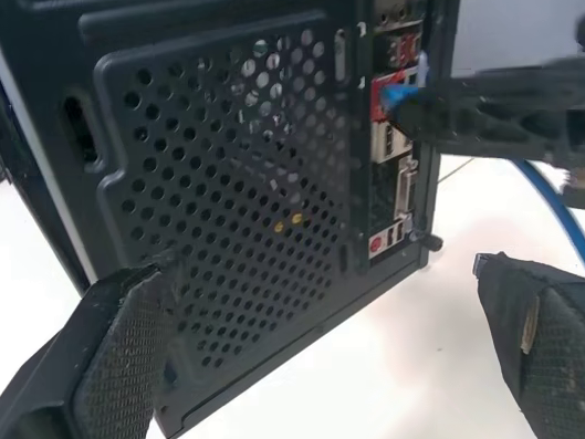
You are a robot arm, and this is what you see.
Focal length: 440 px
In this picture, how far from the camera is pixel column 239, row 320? Looks like 20.1 centimetres.
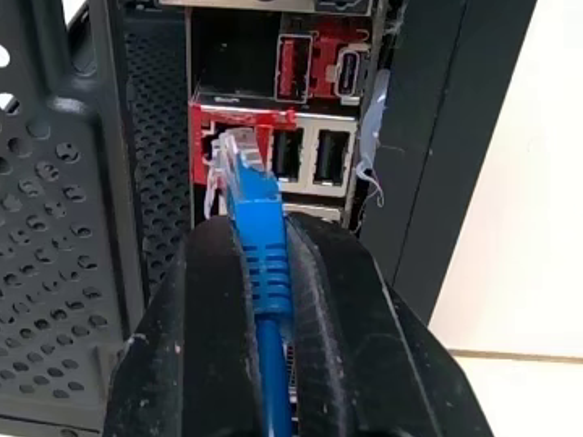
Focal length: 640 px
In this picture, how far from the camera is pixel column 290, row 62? Looks like 11.8 centimetres.
